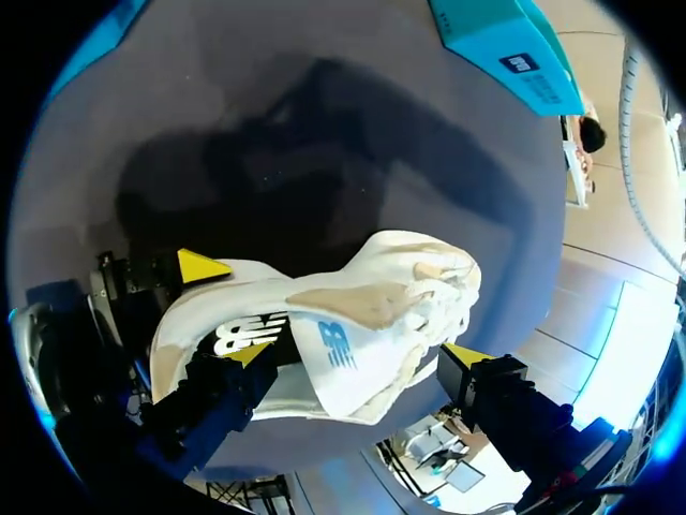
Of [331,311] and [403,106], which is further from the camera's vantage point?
[403,106]

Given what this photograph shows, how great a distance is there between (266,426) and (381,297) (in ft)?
0.814

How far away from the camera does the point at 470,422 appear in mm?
66

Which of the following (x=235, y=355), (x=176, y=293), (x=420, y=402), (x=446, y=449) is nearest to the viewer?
(x=235, y=355)

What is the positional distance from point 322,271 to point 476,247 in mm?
221

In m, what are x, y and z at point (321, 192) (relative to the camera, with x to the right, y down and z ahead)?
(-0.030, -0.059, 0.178)

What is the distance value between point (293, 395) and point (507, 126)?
0.463 meters

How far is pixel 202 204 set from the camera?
0.138m

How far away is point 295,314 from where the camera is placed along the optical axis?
98 mm

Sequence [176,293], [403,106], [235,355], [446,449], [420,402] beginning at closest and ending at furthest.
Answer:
[235,355], [176,293], [403,106], [420,402], [446,449]

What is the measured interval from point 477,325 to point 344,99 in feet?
1.267

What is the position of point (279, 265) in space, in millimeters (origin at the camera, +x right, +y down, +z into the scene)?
(-64, 1, 178)

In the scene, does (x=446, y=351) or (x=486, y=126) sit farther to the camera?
(x=486, y=126)

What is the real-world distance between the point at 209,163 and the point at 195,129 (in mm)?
34

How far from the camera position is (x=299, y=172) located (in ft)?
0.544

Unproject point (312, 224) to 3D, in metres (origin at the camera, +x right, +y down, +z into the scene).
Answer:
(-0.037, -0.032, 0.182)

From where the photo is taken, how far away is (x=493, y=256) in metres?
0.317

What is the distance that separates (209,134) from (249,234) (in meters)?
0.089

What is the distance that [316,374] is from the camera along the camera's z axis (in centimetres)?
9.6

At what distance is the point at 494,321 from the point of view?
1.247ft

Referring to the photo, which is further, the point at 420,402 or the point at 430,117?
the point at 420,402

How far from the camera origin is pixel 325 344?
0.099 m

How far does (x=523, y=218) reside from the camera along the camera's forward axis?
0.346 m
